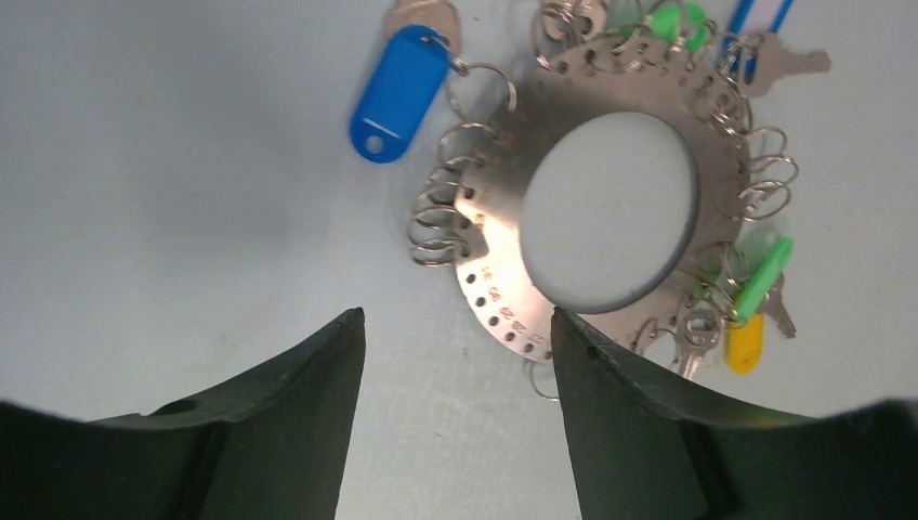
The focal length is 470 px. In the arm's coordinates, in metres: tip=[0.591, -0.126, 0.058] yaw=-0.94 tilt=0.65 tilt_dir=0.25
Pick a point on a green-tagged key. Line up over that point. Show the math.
Green-tagged key: pixel (757, 289)
Where the gripper would land: (431, 283)
Error right in the picture ≈ 0.154 m
Error up in the picture ≈ -0.015 m
Picture right, in the arm's axes = (cos(yaw), sin(yaw)) = (cos(-0.94), sin(-0.94)) = (0.590, -0.808)
Picture up, in the arm's axes = (-sin(yaw), cos(yaw)) = (0.808, 0.590)
Move = error right × picture right + error up × picture up = 0.154 × (0.590, -0.808) + (-0.015) × (0.808, 0.590) = (0.079, -0.133) m
Goal = tip + move = (0.591, -0.126) + (0.079, -0.133) = (0.670, -0.259) m
Length of the move = √(0.079² + (-0.133)²) = 0.155 m
Lined up before the move (within 0.02 m)? 0.155 ≥ 0.02, so no
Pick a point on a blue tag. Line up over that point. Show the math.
Blue tag: pixel (412, 69)
Where the gripper would land: (431, 283)
Error right in the picture ≈ -0.006 m
Error up in the picture ≈ 0.079 m
Picture right, in the arm's axes = (cos(yaw), sin(yaw)) = (cos(-0.94), sin(-0.94)) = (0.590, -0.808)
Picture up, in the arm's axes = (-sin(yaw), cos(yaw)) = (0.808, 0.590)
Move = error right × picture right + error up × picture up = -0.006 × (0.590, -0.808) + 0.079 × (0.808, 0.590) = (0.060, 0.051) m
Goal = tip + move = (0.591, -0.126) + (0.060, 0.051) = (0.651, -0.075) m
Length of the move = √(0.060² + 0.051²) = 0.079 m
Lined up before the move (within 0.02 m)? 0.079 ≥ 0.02, so no
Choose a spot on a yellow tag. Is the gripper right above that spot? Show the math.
Yellow tag: pixel (744, 338)
Where the gripper would land: (431, 283)
Error right in the picture ≈ 0.161 m
Error up in the picture ≈ -0.044 m
Picture right, in the arm's axes = (cos(yaw), sin(yaw)) = (cos(-0.94), sin(-0.94)) = (0.590, -0.808)
Picture up, in the arm's axes = (-sin(yaw), cos(yaw)) = (0.808, 0.590)
Move = error right × picture right + error up × picture up = 0.161 × (0.590, -0.808) + (-0.044) × (0.808, 0.590) = (0.059, -0.156) m
Goal = tip + move = (0.591, -0.126) + (0.059, -0.156) = (0.650, -0.282) m
Length of the move = √(0.059² + (-0.156)²) = 0.167 m
Lined up (within 0.02 m)? 0.167 ≥ 0.02, so no
